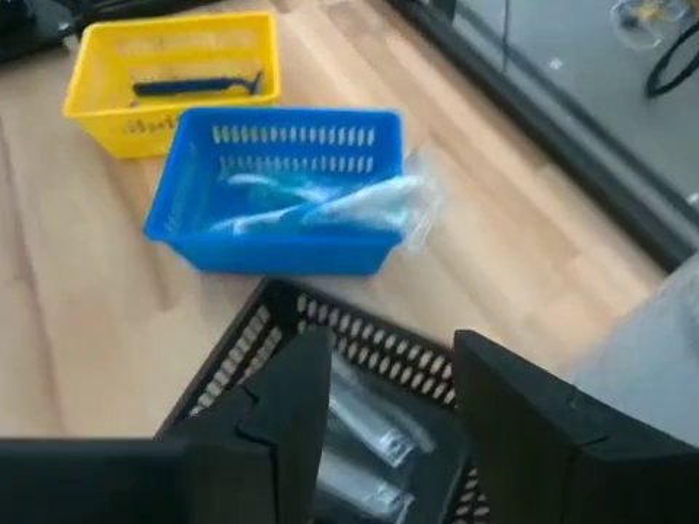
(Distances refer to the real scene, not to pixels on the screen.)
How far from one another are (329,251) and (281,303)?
4.2 centimetres

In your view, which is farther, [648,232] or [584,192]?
[584,192]

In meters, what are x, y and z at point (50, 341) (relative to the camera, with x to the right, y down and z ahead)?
(-0.190, 0.050, 0.301)

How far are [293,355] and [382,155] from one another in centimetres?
27.9

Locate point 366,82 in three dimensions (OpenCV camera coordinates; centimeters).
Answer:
(1.6, -16.5, 43.7)

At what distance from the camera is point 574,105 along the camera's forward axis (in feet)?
5.413

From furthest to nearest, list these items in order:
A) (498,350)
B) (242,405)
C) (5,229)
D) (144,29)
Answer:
1. (144,29)
2. (5,229)
3. (498,350)
4. (242,405)

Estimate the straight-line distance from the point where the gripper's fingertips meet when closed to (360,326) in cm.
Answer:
15.3

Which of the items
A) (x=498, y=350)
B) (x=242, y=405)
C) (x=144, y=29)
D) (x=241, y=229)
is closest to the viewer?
(x=242, y=405)

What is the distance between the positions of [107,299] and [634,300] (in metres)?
0.356

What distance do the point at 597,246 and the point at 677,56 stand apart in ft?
6.212

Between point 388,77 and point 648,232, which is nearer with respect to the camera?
point 648,232

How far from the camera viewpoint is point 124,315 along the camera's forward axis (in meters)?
0.311

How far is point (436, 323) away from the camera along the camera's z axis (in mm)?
308

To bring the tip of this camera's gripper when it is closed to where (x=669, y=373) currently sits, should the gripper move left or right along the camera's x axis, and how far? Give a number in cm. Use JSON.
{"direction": "right", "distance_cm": 9.8}

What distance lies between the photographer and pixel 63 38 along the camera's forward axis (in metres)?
0.446

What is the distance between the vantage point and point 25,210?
35.8 cm

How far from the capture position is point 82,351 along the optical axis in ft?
0.976

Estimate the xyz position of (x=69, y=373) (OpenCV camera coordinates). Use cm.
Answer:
(-17.1, 6.8, 29.0)

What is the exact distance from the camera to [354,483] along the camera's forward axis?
0.248m

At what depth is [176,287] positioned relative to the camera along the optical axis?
0.322 m

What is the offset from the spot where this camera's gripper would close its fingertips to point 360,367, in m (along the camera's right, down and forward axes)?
(-0.005, 0.044, 0.177)

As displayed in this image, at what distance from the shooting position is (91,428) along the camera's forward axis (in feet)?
0.895

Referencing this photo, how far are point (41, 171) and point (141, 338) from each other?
182mm

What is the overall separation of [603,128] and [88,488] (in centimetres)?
184.4

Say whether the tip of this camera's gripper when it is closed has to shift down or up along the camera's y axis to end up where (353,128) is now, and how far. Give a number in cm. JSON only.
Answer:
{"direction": "up", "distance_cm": 11.4}

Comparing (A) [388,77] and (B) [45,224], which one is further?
(A) [388,77]
